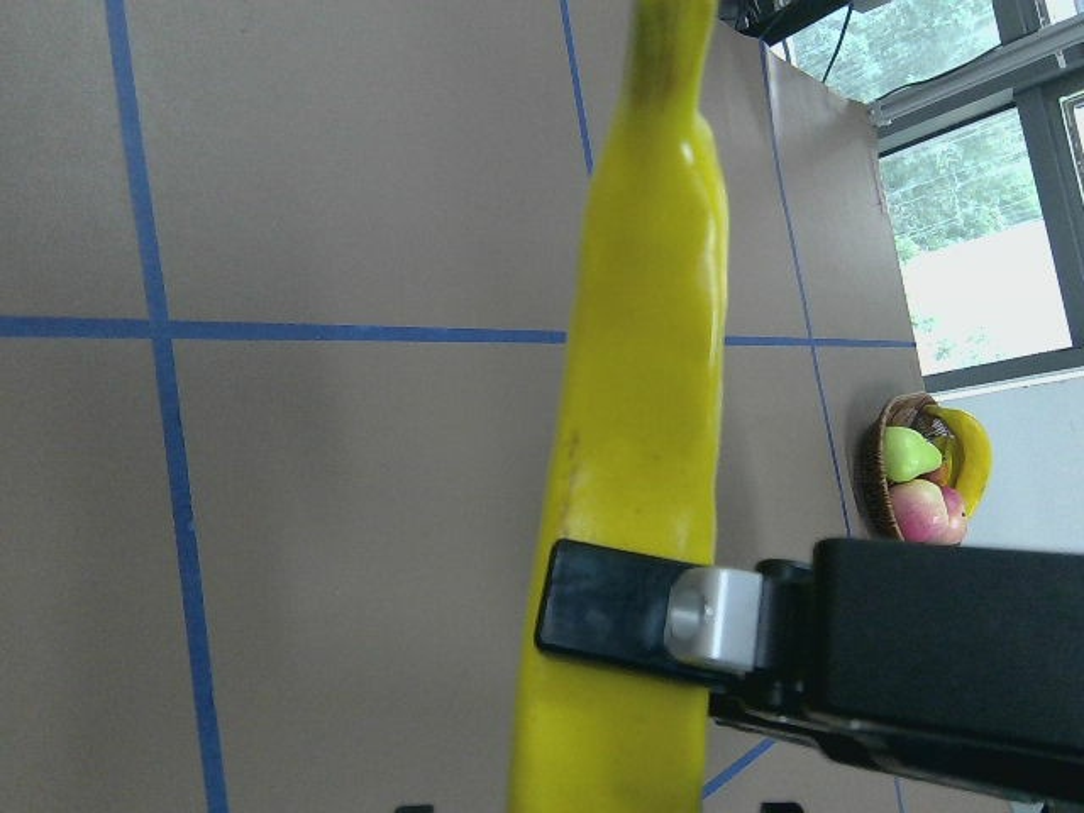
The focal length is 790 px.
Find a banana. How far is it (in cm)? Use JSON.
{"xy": [607, 741], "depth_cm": 13.6}
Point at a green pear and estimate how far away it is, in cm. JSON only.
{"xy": [912, 456], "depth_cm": 98.0}
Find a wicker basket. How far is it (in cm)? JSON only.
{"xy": [901, 410], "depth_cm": 108.3}
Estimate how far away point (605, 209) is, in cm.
16.6
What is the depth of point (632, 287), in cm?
16.0
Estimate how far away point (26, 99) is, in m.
0.379
